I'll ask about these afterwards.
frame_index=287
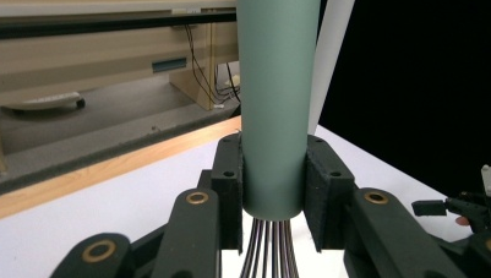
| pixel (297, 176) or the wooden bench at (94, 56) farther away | the wooden bench at (94, 56) |
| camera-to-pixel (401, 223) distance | 6.1 centimetres |
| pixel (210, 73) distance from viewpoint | 182.5 centimetres |
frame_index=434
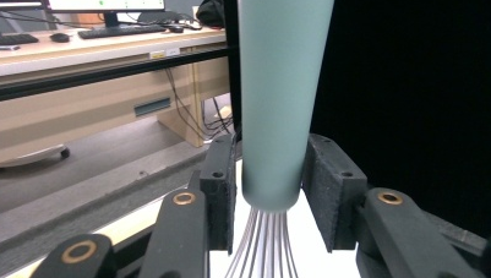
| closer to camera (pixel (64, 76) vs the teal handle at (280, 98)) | the teal handle at (280, 98) |
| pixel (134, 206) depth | 142.5 centimetres |
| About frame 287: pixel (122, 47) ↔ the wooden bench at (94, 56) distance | 14.8 centimetres |
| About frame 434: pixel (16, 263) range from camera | 112.6 centimetres |
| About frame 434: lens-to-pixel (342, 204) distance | 7.6 centimetres |
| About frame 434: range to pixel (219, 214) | 7.9 centimetres |
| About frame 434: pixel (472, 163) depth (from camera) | 67.1 centimetres |
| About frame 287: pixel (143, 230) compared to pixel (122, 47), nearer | pixel (143, 230) |
